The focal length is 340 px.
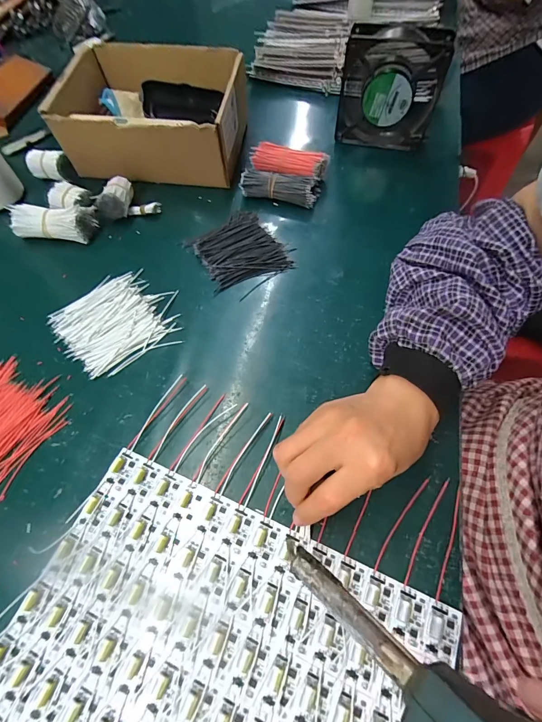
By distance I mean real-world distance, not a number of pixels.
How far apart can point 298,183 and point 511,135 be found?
83.5 centimetres

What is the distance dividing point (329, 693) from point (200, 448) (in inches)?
7.48

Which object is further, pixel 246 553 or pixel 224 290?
pixel 224 290

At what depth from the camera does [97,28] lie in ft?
2.29

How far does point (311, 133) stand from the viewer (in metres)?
0.51

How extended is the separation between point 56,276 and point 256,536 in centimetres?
36.3

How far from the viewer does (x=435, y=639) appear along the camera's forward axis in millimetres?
234

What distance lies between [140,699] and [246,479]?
0.15 meters

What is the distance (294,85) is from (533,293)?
521 mm

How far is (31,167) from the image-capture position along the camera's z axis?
1.535ft

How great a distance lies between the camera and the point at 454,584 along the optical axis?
250 millimetres

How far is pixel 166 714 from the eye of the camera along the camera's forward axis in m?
0.22

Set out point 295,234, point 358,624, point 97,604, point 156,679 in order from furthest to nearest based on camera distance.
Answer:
1. point 295,234
2. point 97,604
3. point 156,679
4. point 358,624

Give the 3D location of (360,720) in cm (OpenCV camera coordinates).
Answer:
(5.7, 22.9, 21.6)

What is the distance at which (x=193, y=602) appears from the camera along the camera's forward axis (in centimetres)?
24.8

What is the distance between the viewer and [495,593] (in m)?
0.28

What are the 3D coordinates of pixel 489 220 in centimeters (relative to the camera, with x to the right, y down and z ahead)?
(18.8, -12.2, 29.4)

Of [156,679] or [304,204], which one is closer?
[156,679]

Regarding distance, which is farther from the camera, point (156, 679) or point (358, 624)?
point (156, 679)

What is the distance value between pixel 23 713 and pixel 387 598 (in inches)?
9.97

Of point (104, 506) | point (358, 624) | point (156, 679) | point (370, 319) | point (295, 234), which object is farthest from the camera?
point (295, 234)

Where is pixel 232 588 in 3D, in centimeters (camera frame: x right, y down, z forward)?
(-2.8, 16.5, 24.7)

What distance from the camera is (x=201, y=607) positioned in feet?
0.81
